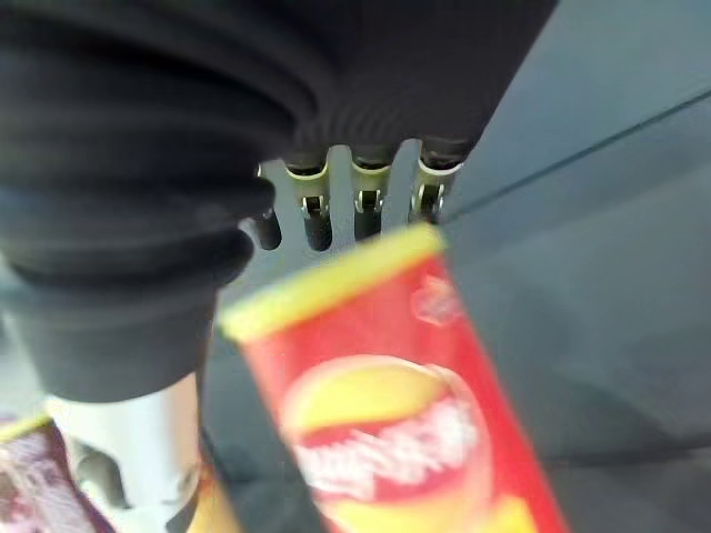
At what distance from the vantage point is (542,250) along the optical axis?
0.256 metres

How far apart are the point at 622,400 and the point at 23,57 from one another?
0.330 m

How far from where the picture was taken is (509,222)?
26.3 centimetres

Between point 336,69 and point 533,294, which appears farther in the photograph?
point 533,294

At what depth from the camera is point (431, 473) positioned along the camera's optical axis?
97mm

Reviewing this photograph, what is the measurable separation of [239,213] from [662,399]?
304 millimetres

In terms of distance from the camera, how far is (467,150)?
0.100 meters

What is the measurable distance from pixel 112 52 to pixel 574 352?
0.994 ft

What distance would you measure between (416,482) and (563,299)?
216 mm

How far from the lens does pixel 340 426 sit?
0.313ft

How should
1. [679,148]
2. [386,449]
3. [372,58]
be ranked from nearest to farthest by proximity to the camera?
[372,58] → [386,449] → [679,148]

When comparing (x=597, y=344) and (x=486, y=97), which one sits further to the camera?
(x=597, y=344)

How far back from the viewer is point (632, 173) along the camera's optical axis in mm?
222

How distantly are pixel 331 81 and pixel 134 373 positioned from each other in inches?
2.41

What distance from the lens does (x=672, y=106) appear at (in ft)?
0.674

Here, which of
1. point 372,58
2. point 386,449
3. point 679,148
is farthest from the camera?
point 679,148

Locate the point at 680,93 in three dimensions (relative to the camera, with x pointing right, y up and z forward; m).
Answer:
(0.198, 0.110, 0.202)

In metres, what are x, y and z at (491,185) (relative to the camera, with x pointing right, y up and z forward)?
(0.114, 0.073, 0.264)

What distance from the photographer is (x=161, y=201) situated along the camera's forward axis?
0.167ft

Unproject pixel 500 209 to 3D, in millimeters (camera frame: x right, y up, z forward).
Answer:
(120, 55, 264)

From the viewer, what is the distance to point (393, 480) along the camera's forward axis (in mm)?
96

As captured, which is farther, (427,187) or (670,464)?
(670,464)

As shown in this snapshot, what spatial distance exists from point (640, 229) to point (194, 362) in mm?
274
